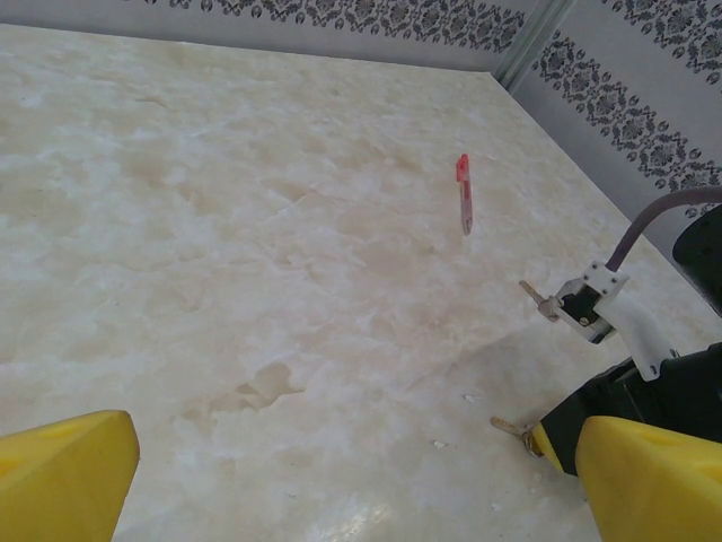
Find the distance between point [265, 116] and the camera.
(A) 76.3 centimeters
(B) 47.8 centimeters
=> B
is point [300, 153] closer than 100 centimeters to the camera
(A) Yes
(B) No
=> A
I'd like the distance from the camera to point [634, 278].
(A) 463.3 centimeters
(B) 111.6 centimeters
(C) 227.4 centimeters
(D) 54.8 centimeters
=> D
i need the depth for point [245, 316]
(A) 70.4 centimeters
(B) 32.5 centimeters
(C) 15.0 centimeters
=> B
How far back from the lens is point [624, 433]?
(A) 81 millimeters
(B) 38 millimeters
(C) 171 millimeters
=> A
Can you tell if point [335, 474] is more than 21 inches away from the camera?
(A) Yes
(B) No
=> B
